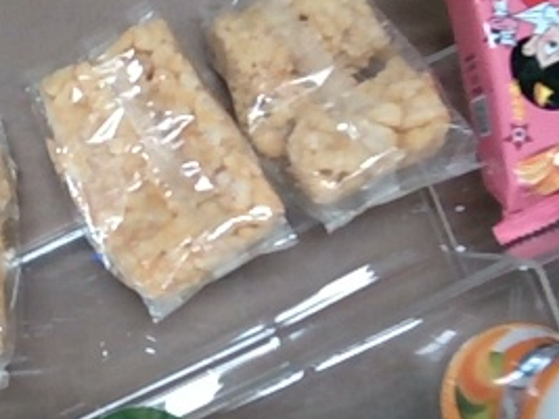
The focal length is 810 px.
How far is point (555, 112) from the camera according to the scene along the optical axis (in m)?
0.32

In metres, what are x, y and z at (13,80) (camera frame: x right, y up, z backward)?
(-0.116, 0.057, -0.349)

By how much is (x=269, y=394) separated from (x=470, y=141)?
0.14 m

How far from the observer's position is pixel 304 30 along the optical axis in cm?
33.7

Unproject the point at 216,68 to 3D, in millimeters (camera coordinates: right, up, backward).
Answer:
(-28, 60, -358)

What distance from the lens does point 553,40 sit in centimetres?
31.9

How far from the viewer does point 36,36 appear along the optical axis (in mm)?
352

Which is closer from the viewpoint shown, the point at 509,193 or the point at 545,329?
the point at 545,329

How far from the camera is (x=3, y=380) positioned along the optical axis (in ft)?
0.94

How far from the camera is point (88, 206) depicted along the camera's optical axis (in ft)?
1.05

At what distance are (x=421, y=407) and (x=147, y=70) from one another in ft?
0.62

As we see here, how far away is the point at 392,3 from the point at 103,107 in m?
0.14

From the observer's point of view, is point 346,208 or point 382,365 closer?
point 346,208

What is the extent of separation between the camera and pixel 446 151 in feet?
1.05

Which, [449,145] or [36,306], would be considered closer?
[449,145]

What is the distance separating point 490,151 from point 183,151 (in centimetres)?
11.7

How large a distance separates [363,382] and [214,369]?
0.07 meters

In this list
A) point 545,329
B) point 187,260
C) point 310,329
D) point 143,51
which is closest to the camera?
point 545,329

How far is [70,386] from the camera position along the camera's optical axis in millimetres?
342

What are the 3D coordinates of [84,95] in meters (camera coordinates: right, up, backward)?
(-0.079, 0.046, -0.329)

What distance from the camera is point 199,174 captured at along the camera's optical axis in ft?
1.03

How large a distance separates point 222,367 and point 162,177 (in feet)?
0.30

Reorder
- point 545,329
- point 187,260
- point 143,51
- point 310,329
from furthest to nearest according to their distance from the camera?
point 310,329 → point 143,51 → point 187,260 → point 545,329
